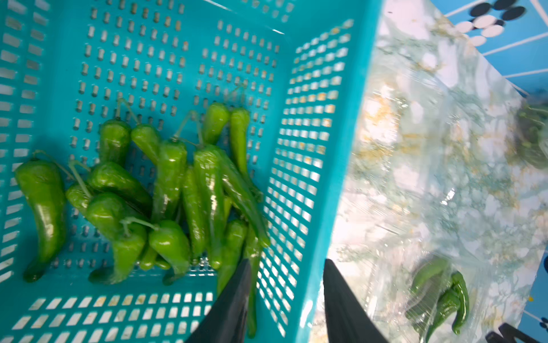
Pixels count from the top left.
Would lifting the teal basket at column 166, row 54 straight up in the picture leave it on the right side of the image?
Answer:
No
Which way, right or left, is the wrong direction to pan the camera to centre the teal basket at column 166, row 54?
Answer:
Right
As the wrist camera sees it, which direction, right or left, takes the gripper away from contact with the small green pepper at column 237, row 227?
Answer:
Right
